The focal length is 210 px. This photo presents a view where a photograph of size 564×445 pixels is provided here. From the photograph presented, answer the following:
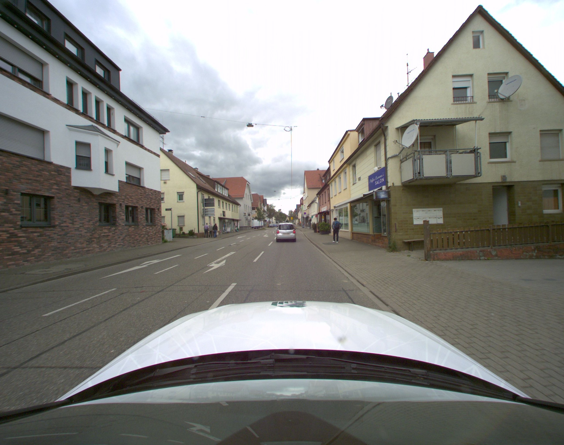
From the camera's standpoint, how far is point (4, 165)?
760cm

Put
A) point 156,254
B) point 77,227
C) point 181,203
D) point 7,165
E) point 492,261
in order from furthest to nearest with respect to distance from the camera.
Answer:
point 181,203 > point 156,254 > point 77,227 > point 7,165 > point 492,261

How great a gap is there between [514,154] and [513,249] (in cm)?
521

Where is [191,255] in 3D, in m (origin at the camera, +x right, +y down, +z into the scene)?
(-4.98, 1.77, 11.10)

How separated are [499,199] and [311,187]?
4240 cm

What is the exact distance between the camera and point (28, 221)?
8444 millimetres

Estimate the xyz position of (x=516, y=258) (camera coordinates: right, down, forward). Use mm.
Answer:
(7985, 1257, 7301)

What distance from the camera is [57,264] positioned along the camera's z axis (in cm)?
869

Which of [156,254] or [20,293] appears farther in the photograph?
[156,254]

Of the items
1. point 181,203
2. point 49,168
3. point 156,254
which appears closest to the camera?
point 49,168

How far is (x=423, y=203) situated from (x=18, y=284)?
1461 cm

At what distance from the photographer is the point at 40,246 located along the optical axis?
28.4 feet

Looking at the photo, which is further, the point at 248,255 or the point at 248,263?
the point at 248,255

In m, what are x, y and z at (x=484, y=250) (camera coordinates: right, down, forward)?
(6.87, 0.99, 7.32)

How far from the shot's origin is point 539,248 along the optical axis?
288 inches

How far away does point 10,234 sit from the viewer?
7712 mm

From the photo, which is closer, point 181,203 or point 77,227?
point 77,227

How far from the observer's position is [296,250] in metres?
11.8

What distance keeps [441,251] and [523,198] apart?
16.4 feet

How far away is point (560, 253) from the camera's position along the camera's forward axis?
732 centimetres

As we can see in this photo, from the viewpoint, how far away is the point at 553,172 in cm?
950

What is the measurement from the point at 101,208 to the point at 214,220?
61.9 feet

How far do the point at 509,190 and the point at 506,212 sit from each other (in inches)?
42.0
